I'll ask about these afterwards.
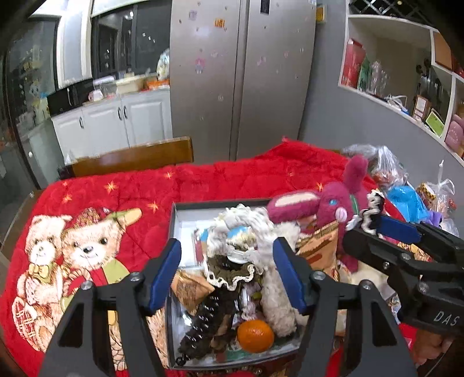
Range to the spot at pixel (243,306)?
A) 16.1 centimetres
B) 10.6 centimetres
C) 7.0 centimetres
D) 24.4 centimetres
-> A)
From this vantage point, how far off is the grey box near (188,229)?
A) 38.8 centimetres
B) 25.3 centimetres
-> B)
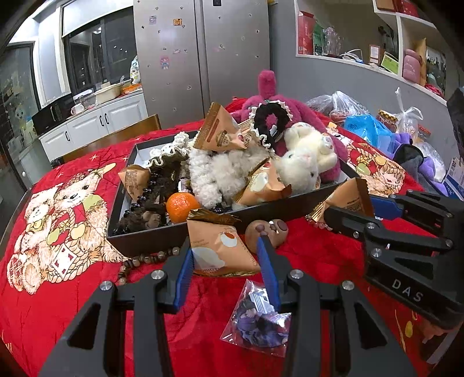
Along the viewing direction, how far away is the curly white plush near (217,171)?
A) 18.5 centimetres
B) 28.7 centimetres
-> A)
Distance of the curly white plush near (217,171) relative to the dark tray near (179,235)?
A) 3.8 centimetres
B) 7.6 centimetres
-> B)
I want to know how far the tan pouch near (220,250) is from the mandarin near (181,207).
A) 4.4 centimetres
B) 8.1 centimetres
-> B)
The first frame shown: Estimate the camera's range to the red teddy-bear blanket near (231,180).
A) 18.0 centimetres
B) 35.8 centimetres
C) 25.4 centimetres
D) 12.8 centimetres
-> B)
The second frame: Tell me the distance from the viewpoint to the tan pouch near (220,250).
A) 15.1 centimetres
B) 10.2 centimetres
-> B)
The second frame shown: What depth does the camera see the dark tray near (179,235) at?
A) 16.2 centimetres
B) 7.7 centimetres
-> A)
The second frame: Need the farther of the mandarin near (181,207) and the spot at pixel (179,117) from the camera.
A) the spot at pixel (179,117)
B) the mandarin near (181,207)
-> A)
